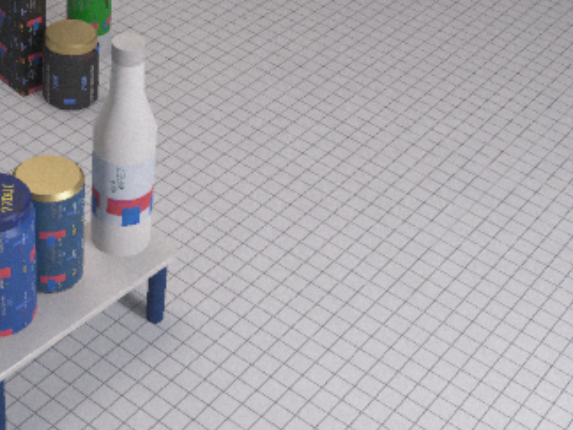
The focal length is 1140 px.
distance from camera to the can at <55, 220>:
101.6 centimeters
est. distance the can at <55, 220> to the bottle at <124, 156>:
8.8 centimeters
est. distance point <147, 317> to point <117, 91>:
27.1 centimeters
